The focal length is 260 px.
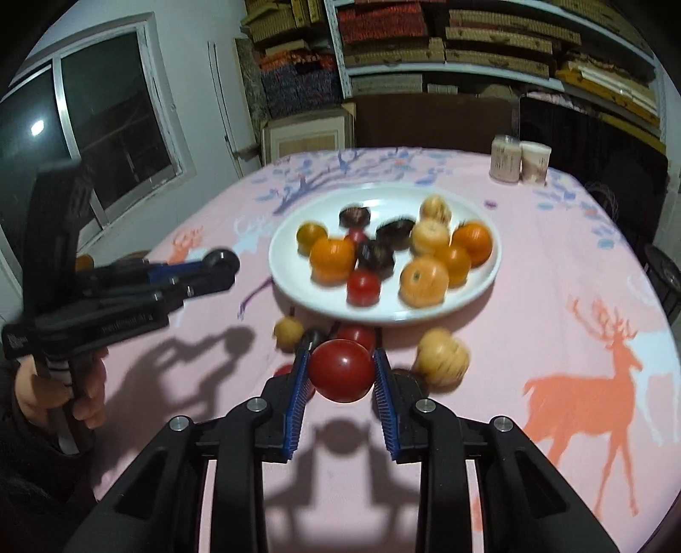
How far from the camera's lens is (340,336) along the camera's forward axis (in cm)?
20.2

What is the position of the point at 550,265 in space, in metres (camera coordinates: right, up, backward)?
(0.254, 0.031, -0.245)

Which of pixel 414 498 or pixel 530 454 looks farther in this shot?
pixel 414 498

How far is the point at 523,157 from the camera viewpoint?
0.380 m

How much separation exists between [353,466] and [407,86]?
4.988ft

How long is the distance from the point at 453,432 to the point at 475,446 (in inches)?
0.44

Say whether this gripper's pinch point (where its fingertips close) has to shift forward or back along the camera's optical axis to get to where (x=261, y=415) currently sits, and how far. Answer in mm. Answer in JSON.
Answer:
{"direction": "back", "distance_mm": 57}

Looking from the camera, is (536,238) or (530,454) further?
(536,238)

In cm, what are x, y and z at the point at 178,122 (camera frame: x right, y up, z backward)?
(-89.4, 91.7, -100.2)

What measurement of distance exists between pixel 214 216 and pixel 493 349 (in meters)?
0.514

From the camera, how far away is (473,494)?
0.113 meters

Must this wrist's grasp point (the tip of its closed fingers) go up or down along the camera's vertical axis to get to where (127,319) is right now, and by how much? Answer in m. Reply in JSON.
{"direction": "up", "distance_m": 0.022}

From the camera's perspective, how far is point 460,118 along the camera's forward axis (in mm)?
997

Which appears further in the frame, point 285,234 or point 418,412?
point 285,234

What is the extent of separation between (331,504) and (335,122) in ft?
5.058

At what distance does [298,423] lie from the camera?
3.18 inches

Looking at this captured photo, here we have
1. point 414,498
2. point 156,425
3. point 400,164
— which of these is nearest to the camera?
point 414,498

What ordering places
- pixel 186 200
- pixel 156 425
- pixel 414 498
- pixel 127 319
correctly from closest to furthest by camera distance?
pixel 127 319
pixel 414 498
pixel 156 425
pixel 186 200

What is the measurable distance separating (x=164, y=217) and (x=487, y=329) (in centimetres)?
149.7

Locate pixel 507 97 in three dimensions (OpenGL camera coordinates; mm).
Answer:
(835, 979, -851)

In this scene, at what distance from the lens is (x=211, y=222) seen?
1.471ft

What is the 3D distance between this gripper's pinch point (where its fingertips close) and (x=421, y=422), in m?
0.063

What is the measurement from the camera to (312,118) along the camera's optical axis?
1.294 metres

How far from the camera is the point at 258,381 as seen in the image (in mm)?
207

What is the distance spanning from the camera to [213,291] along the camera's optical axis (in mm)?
171

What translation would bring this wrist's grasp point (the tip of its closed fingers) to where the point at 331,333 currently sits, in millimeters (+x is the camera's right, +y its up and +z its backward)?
(-11, -2, -104)

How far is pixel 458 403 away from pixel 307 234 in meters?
0.229
